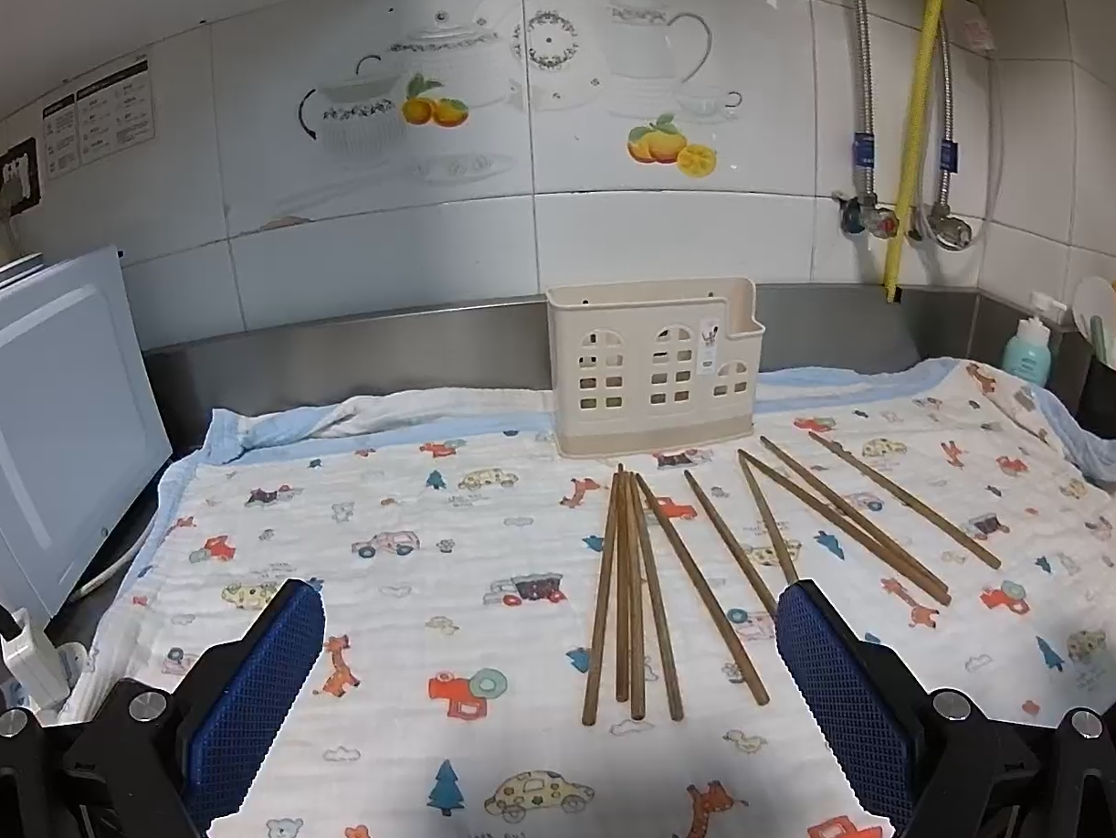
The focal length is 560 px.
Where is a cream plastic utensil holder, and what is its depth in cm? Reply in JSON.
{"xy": [658, 365], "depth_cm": 47.2}
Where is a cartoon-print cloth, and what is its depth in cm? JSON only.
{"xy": [434, 773], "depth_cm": 24.0}
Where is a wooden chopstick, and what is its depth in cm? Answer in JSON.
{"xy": [692, 571], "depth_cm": 36.3}
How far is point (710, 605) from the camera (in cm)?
33.4
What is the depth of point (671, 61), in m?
0.49
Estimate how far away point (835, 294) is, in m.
0.61
